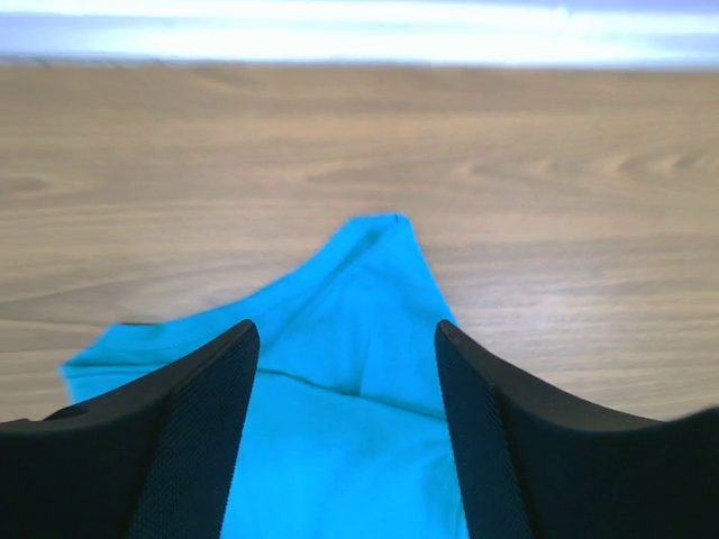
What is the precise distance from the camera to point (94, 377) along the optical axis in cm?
24.6

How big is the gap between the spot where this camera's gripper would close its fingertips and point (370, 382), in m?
0.113

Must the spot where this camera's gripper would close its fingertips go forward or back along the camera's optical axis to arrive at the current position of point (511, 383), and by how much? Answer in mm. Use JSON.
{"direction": "back", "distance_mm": 59}

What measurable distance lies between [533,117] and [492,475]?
0.798 ft

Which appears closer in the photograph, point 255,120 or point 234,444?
point 234,444

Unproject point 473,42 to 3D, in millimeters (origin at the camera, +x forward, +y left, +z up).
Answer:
(273, -69, 145)

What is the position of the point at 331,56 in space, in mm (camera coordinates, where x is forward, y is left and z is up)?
(268, 19, 134)

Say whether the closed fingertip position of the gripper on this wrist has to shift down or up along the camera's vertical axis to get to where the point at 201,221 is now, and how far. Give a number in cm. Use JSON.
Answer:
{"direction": "up", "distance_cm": 5.0}

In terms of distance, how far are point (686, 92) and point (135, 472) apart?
1.153 ft

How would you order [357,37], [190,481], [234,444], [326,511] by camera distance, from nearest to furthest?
[190,481] → [234,444] → [326,511] → [357,37]

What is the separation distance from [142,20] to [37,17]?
61 mm

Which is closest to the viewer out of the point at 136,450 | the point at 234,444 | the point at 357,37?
the point at 136,450

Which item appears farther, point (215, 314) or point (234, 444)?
point (215, 314)

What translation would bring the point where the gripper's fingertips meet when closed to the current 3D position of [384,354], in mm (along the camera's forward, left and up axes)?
(105, -19, -27)

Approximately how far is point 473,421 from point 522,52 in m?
0.256

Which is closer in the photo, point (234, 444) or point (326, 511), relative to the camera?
point (234, 444)

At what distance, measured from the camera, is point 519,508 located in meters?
0.072

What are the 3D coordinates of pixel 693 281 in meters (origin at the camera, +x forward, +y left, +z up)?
(0.268, -0.204, -0.004)

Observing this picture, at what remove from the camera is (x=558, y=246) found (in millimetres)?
265

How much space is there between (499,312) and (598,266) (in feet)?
0.223

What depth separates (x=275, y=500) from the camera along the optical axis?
0.808ft

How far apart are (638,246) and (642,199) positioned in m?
0.030

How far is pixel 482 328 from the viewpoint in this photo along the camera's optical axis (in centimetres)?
26.0

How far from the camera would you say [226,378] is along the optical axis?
0.115 metres

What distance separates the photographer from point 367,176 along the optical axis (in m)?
0.263

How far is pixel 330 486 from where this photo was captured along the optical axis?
24.8cm

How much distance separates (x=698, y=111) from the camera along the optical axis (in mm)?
276
